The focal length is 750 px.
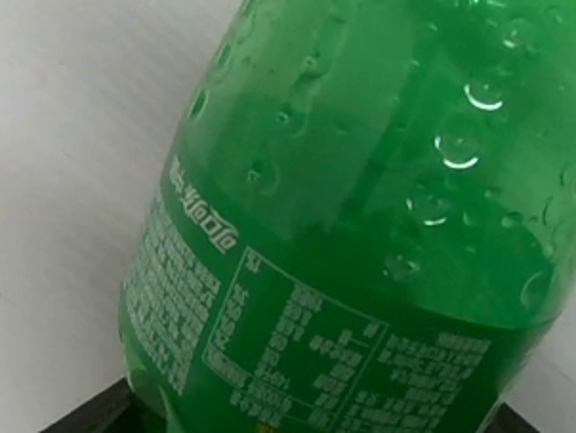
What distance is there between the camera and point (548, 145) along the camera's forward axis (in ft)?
0.33

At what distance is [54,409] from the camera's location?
6.79 inches

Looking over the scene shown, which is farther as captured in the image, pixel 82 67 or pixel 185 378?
pixel 82 67

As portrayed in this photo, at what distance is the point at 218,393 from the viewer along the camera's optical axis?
0.10 metres

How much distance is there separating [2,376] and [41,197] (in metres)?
0.05

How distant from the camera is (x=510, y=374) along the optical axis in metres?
0.11

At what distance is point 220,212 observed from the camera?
0.324 feet

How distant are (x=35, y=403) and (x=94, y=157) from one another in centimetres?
6.3

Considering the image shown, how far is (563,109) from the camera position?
0.327 ft

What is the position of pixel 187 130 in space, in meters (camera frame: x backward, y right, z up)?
(-0.108, -0.014, 0.012)

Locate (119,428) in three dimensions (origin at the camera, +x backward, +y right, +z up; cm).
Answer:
(-11.6, -2.7, -3.3)

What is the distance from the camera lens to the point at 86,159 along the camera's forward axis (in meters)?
0.15

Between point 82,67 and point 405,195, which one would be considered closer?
point 405,195

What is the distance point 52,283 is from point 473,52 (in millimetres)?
105

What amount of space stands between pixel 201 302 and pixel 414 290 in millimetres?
29

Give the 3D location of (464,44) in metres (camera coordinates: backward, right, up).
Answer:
(-0.095, 0.022, 0.021)

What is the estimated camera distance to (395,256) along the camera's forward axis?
0.09 meters

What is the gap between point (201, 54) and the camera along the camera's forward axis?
0.14 m

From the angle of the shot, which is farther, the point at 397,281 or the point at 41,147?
the point at 41,147

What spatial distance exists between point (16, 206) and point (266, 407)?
0.269ft

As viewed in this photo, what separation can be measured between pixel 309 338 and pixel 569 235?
0.136ft
